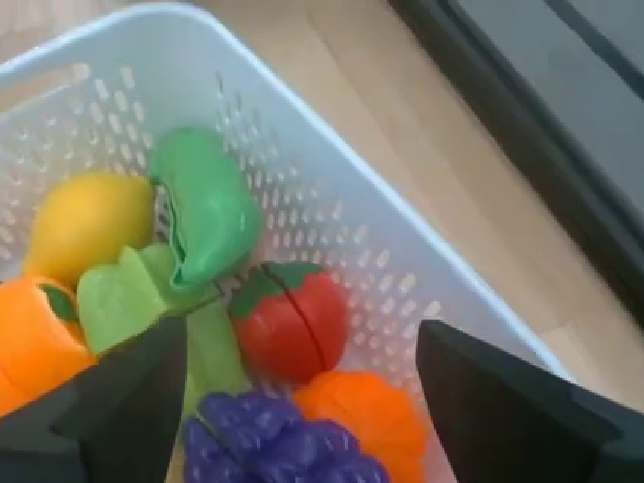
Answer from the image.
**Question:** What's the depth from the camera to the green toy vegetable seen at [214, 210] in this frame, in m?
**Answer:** 0.16 metres.

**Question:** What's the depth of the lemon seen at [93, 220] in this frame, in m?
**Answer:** 0.18 metres.

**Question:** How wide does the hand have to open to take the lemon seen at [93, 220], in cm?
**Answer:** 4 centimetres.

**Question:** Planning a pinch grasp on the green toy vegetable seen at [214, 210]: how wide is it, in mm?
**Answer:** 30 millimetres.

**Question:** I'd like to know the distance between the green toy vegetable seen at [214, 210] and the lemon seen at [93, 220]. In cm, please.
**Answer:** 5 centimetres.

